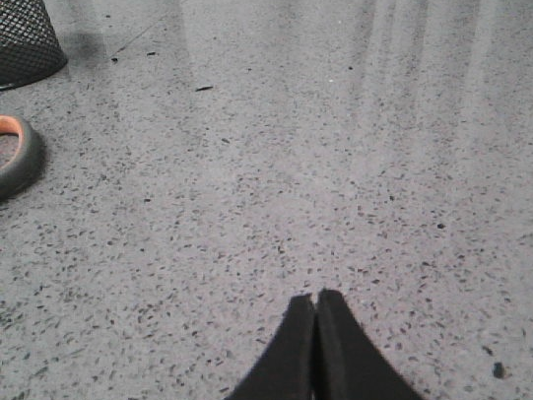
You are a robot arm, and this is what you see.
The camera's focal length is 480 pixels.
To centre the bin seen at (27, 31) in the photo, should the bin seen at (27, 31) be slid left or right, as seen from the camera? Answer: right
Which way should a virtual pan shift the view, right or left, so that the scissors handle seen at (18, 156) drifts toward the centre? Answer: left
